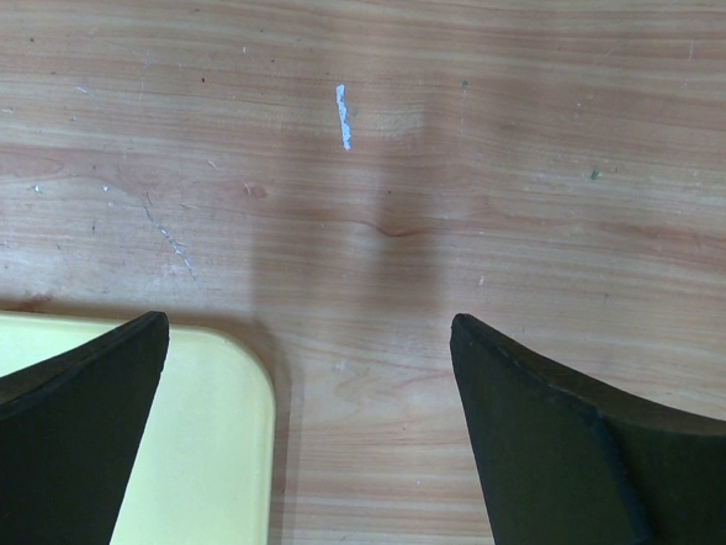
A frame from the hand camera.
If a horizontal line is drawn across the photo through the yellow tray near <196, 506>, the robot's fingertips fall above it.
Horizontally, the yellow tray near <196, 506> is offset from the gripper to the left.
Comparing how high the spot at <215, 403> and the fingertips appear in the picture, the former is lower.
